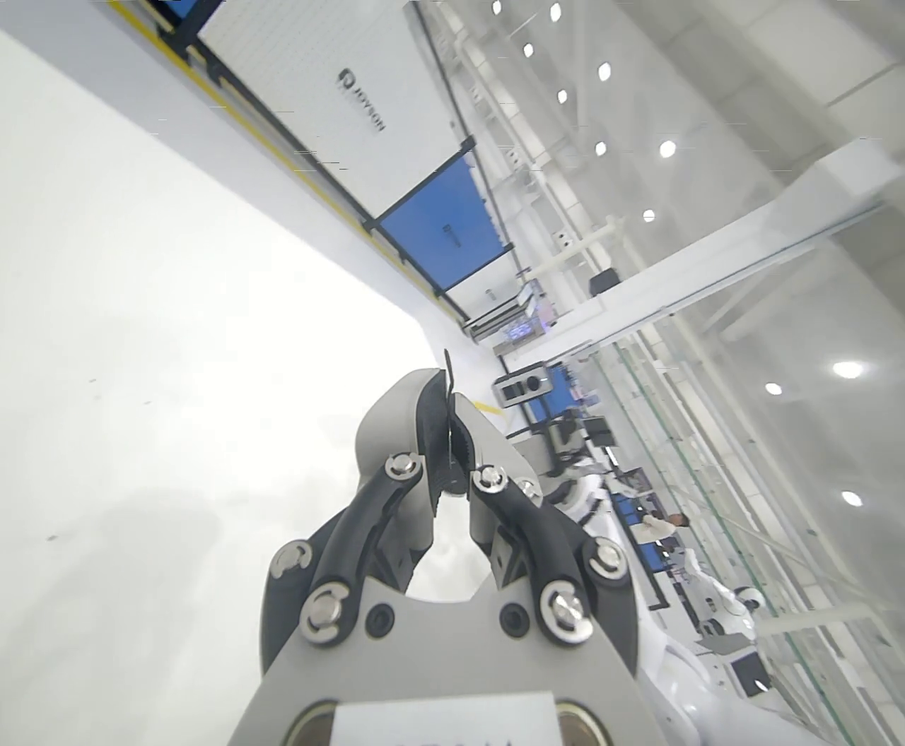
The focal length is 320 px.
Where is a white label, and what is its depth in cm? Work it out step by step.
Pixel: (500, 718)
Endpoints: (334, 719), (556, 719)
Apparent size = 556 − 334 = 222 px
True size ≈ 3.3 cm
Distance from the camera = focal length × true size / apparent size = 320 × 3.3 / 222 = 4.8 cm
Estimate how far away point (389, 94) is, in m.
1.70
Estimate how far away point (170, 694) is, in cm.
15.9
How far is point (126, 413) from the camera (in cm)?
20.3
